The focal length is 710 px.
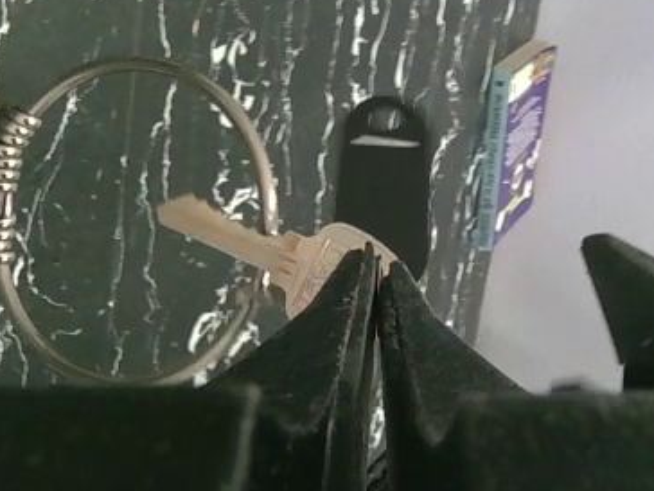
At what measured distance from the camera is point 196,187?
0.320 metres

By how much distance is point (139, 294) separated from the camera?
30.8cm

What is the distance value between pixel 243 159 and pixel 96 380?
4.67 inches

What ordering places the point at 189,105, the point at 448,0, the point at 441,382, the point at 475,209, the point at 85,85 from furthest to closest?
the point at 475,209 > the point at 448,0 > the point at 189,105 > the point at 85,85 > the point at 441,382

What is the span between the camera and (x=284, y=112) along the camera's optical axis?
1.195ft

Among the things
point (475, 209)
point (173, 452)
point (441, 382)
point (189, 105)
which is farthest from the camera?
point (475, 209)

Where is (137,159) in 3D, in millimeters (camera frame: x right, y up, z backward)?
(-75, 34, -283)

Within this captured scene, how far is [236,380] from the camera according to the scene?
3.28 inches

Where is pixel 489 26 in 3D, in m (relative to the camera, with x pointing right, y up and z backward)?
(0.146, 0.197, -0.609)

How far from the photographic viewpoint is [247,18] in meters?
0.316

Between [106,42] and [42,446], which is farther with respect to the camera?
[106,42]

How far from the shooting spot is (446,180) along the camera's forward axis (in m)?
0.611

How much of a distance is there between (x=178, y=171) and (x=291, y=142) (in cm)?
8.8

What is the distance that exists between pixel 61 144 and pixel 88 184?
21 millimetres

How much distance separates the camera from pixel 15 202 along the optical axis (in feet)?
0.789

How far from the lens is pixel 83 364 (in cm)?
29.1

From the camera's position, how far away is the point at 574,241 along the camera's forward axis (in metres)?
0.817

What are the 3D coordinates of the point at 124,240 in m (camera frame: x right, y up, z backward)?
(-0.081, 0.003, -0.290)

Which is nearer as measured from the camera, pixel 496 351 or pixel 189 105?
pixel 189 105

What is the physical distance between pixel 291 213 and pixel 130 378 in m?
0.128

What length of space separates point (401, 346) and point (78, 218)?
201 mm

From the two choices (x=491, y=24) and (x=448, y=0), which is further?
(x=491, y=24)
